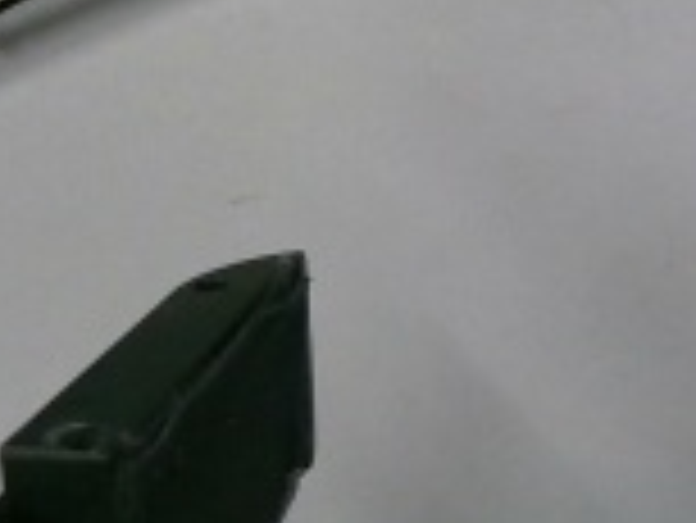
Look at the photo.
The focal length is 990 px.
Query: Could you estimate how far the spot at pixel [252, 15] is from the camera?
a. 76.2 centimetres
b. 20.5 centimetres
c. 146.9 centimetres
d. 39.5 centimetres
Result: b
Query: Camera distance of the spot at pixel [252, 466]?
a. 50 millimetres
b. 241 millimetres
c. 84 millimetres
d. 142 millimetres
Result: c
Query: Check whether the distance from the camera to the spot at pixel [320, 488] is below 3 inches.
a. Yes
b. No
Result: b
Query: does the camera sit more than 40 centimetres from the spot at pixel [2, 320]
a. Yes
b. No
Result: b
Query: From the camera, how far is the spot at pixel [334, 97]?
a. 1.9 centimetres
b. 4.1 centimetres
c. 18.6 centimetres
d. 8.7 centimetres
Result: c
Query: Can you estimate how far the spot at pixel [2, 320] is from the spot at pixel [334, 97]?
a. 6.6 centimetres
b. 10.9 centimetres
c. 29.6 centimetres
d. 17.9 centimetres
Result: a
